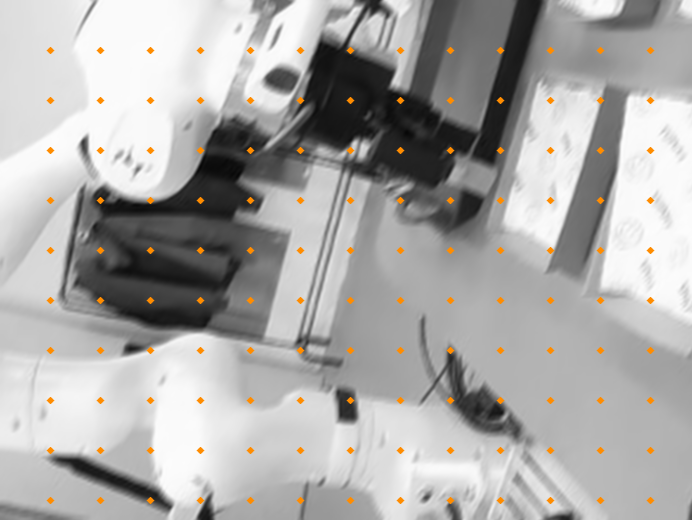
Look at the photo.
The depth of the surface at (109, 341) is 4.30 meters.
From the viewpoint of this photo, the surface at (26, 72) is 4.02 meters away.
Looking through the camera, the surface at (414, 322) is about 3.49 meters away.
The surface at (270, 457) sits 0.94 meters from the camera.
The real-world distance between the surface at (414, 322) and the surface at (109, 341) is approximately 1.71 meters.
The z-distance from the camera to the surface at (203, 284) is 4.26 meters.
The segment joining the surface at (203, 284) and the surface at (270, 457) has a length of 3.38 meters.
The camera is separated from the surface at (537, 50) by 0.78 meters.
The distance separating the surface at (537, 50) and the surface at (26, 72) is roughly 3.77 meters.
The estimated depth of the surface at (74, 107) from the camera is 4.09 meters.
